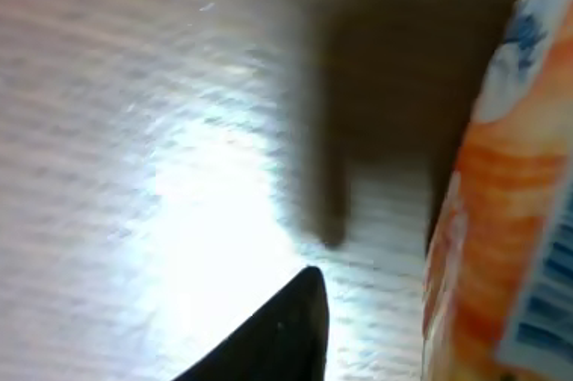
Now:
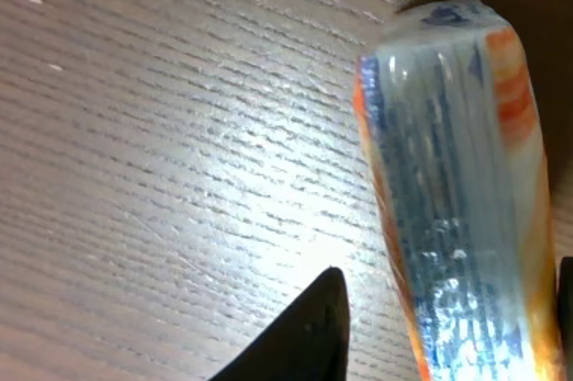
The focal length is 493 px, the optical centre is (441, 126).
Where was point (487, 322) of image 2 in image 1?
moved
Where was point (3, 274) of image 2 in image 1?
out of view
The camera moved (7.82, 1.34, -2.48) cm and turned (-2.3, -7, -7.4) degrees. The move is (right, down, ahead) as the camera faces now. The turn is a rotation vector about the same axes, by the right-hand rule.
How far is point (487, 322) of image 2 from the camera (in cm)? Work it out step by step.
Same point in image 1: it moved, so can't triangulate
Estimated depth: about 8.8 cm
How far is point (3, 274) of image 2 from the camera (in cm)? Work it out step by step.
Same point in image 1: out of view, so can't triangulate
Estimated depth: about 15.0 cm
